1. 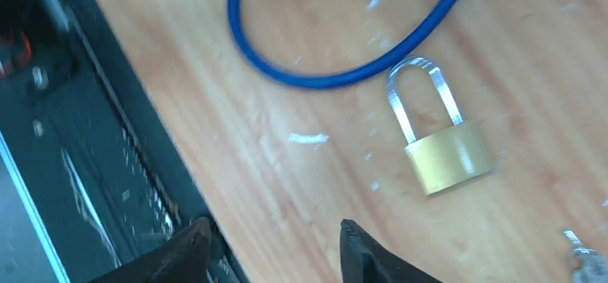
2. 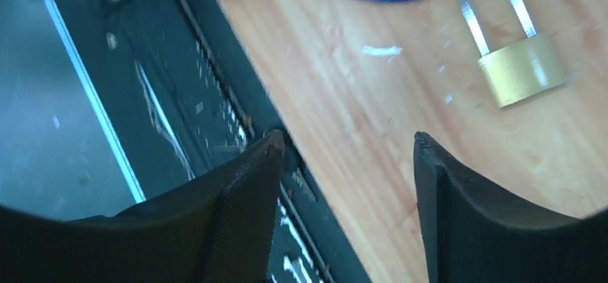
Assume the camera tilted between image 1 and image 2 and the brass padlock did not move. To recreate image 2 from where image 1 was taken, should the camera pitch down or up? down
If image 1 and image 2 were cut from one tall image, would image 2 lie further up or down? down
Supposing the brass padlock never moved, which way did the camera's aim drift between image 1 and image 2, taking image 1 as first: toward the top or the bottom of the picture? the bottom
